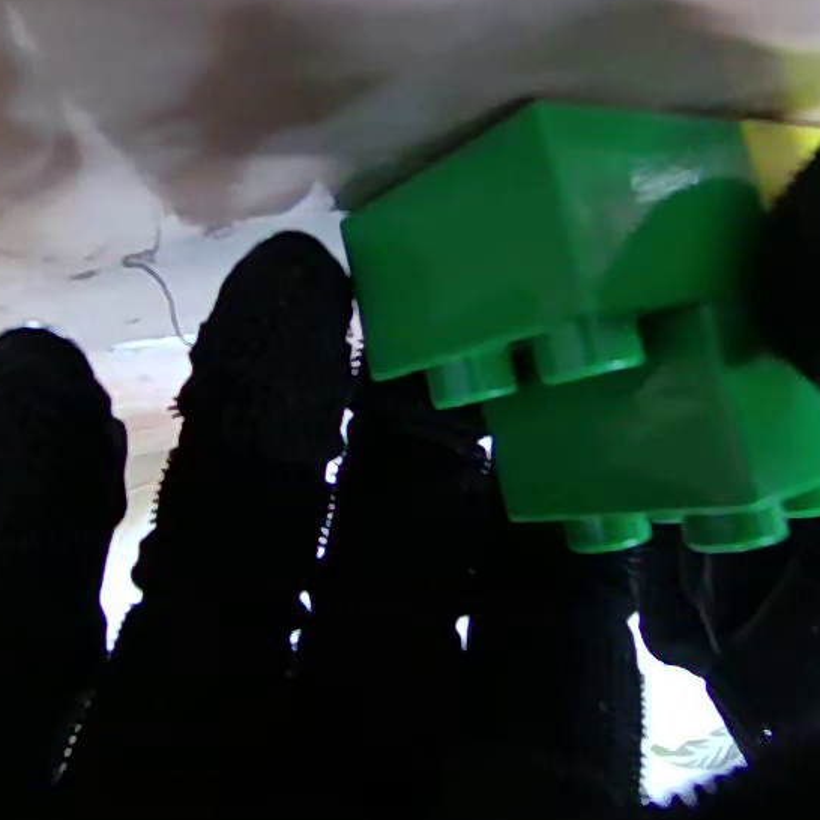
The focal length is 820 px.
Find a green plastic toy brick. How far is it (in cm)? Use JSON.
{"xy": [547, 257], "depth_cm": 7.2}
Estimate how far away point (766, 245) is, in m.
0.080
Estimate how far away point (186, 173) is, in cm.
7.4
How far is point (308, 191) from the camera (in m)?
0.082
